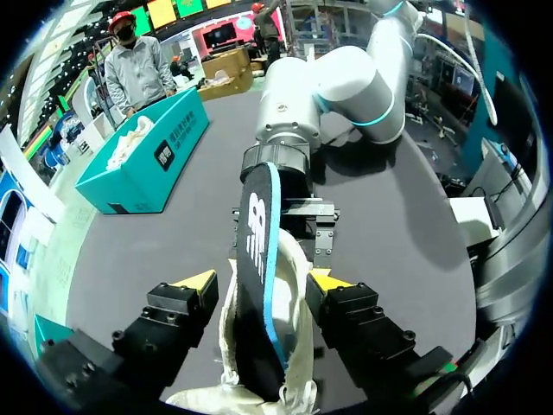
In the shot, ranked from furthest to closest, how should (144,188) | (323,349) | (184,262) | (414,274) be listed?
(144,188) → (184,262) → (414,274) → (323,349)

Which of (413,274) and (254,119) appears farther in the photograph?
(254,119)

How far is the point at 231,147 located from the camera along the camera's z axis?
436mm

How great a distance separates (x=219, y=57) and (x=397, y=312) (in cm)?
319.4

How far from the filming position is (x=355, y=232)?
25.5 cm

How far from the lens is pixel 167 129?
1.131ft

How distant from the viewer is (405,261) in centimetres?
20.9

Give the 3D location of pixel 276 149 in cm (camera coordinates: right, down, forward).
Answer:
(0.5, -5.2, 15.9)

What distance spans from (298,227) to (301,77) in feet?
0.781

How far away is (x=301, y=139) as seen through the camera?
21.9 centimetres

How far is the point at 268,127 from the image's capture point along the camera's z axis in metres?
0.223

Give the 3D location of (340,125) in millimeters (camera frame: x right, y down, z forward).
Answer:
(186, -213, 423)

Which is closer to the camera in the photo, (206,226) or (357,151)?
(206,226)

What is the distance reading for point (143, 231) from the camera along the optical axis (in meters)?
0.326

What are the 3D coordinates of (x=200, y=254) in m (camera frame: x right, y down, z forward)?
(-0.113, 0.078, 0.276)

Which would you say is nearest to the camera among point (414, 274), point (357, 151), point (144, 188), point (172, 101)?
point (414, 274)

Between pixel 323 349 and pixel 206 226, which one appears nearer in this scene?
pixel 323 349

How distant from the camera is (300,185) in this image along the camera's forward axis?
0.600 feet

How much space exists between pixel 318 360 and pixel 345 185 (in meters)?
0.284

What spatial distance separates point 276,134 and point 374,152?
259 mm

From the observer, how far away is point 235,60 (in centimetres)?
212.4

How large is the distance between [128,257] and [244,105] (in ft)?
1.988

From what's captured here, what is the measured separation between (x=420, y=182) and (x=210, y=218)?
0.424m
